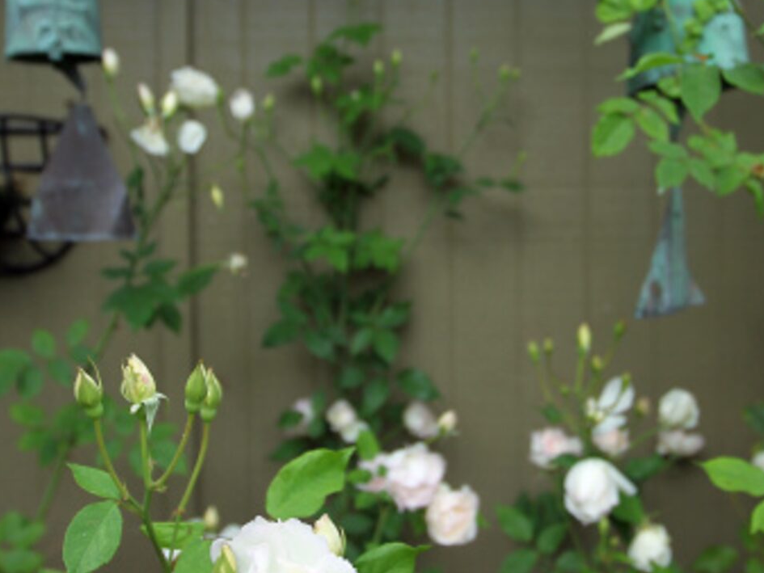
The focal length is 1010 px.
The triangular metal pendant seen at (81, 187) or point (754, 361), farther from camera?
Answer:
Point (754, 361)
Could you check if the green patina bell seen at (710, 50) is closer to the camera than 40 cm? True or false?
Answer:
False
Using depth, how far is the green patina bell seen at (710, 50) from the triangular metal pendant seen at (81, 187)?
Answer:
62.9 cm
